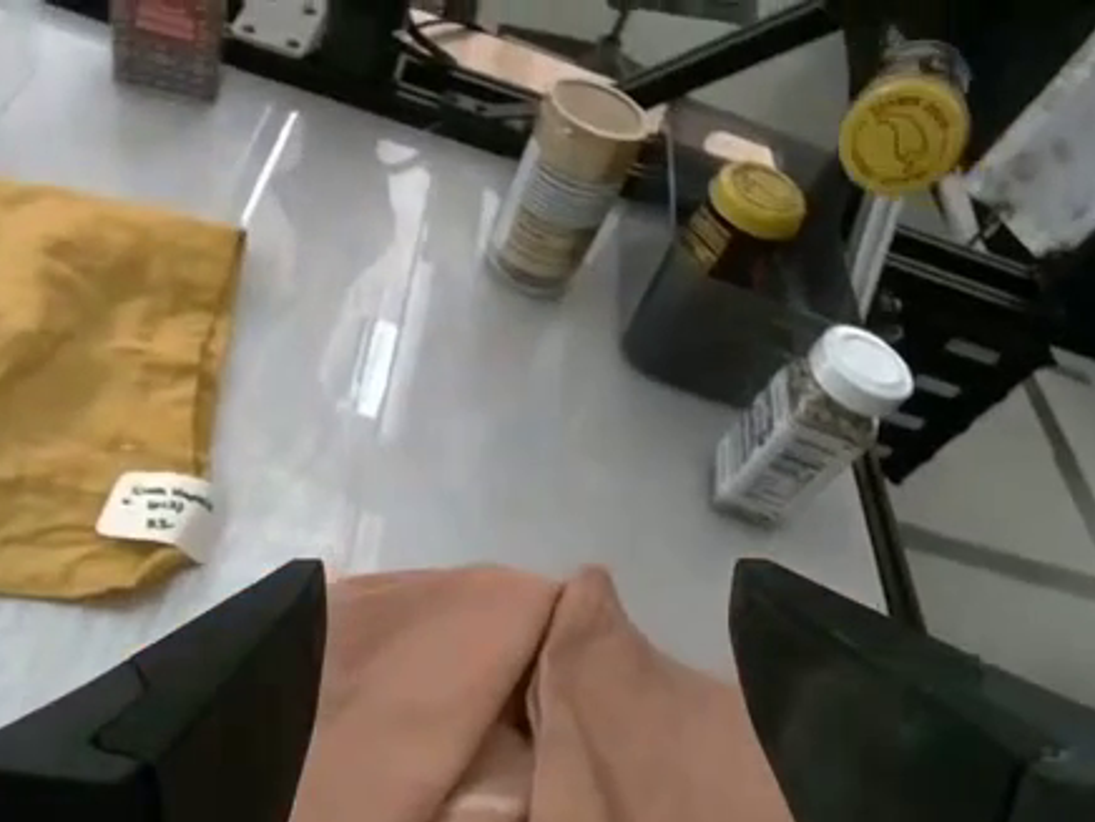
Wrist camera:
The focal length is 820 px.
the depth at the lid seen at (855, 365)?
[a] 180 mm [b] 360 mm [c] 45 mm [d] 90 mm
[b] 360 mm
Estimate the actual length of the white-lidded jar seen at (799, 436).
[a] 111 mm [b] 65 mm [c] 38 mm [d] 23 mm
[a] 111 mm
How wide is the lid seen at (855, 365), for grasping purposes?
[a] 106 mm [b] 69 mm [c] 45 mm
[c] 45 mm
Determine the physical width of the white-lidded jar seen at (799, 436).
[a] 107 mm [b] 74 mm [c] 153 mm [d] 52 mm
[d] 52 mm
